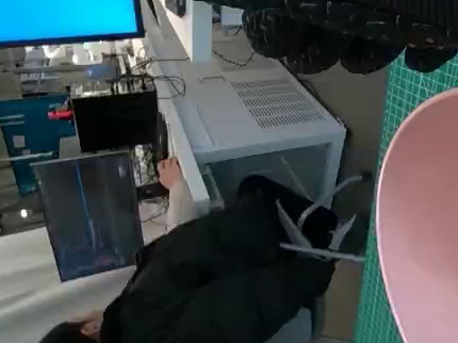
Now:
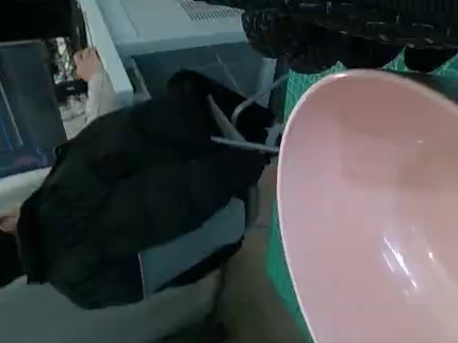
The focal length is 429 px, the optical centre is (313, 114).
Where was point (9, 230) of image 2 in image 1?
[89, 334]
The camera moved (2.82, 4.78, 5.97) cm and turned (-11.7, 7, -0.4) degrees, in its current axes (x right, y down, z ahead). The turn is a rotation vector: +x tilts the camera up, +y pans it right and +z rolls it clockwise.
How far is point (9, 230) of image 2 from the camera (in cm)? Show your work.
Same point in image 1: (89, 334)
Lens distortion: small
With the camera's turn undone = (89, 334) rotated by (11.7, -7, 0.4) degrees = (38, 242)
Disparity in x = 38 - 9 = 29 px
Pixels from centre = 38 - 313 = -275 px
Depth = (focal length × move right - pixels from centre × move ahead) / disparity = (429 × 2.82 - (-275) × 5.97) / 29 = (1209.78 - (-1641.75)) / 29 = 2851.53 / 29 = 98.3 cm
